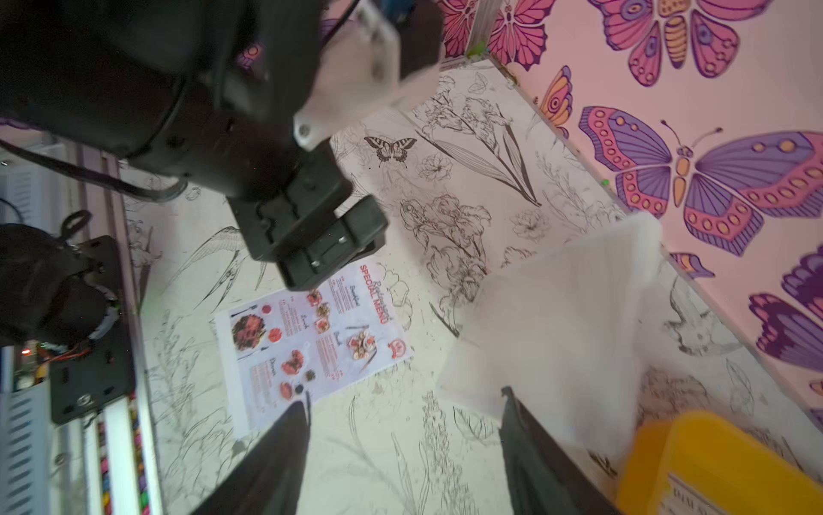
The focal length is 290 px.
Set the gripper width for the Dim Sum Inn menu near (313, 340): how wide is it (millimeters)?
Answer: 135 mm
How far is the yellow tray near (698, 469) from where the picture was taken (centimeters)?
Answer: 33.1 cm
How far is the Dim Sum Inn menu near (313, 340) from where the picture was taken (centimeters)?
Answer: 35.9 cm
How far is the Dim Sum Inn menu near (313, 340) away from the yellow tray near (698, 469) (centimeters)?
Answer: 46.9 cm
